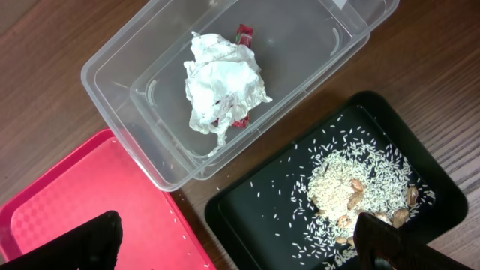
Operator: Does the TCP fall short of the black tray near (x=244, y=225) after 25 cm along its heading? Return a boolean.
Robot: False
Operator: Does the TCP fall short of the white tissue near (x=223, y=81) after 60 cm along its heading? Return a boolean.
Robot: False
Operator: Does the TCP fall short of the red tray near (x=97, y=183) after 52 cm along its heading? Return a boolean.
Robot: False
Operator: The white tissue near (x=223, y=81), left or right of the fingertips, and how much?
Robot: About 20 mm to the left, I think.
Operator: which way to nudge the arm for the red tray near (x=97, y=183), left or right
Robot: Left.
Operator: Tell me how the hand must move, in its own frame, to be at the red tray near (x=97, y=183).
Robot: It's 225 mm to the left, 161 mm down and 246 mm forward.
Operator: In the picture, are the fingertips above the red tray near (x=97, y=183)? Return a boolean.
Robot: False.
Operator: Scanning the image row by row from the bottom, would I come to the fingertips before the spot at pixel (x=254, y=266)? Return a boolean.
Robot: False.
